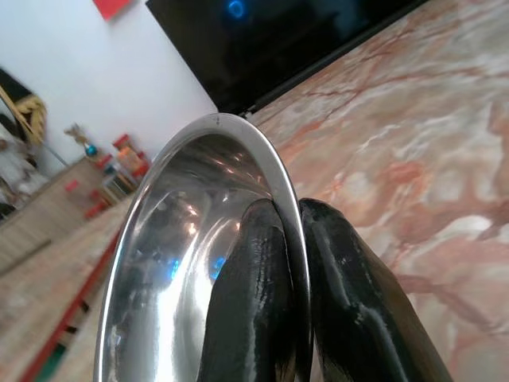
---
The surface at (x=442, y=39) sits 0.55 m from the camera.
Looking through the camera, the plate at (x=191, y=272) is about 0.19 m away.
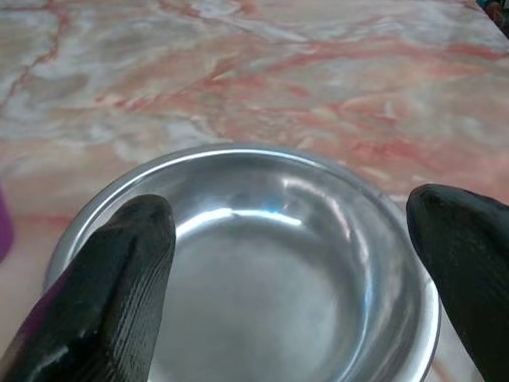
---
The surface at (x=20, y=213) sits 0.27 m from the camera.
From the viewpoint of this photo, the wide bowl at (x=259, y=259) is 0.24 m away.
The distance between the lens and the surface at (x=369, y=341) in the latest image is 0.20 m.
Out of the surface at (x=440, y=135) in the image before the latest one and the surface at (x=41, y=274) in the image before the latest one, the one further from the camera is the surface at (x=41, y=274) in the image before the latest one.
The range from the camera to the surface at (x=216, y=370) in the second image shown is 0.19 m.
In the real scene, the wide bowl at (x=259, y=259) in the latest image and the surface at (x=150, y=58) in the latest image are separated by 0.32 m, point to point.
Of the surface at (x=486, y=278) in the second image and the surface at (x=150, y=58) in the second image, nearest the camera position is the surface at (x=486, y=278) in the second image.
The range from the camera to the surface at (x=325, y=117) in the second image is 0.37 m.
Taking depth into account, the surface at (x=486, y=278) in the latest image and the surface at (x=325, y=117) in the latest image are 0.31 m apart.
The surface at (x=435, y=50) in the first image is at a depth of 0.54 m.
